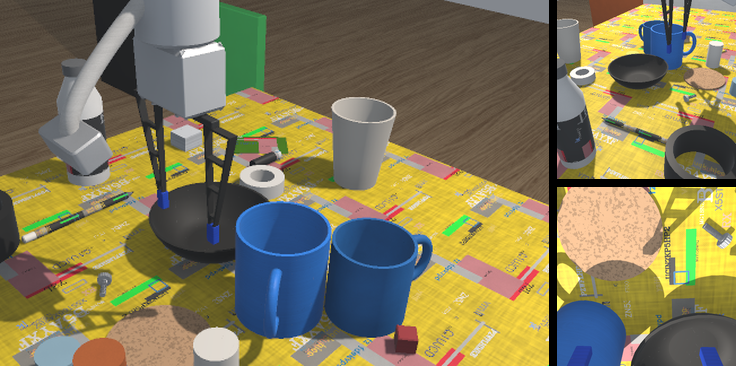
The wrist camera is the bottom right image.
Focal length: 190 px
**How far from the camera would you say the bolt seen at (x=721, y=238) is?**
17.3 cm.

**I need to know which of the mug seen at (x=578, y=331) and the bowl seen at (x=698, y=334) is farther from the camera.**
The bowl.

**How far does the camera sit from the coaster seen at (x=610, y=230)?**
18.1 cm.

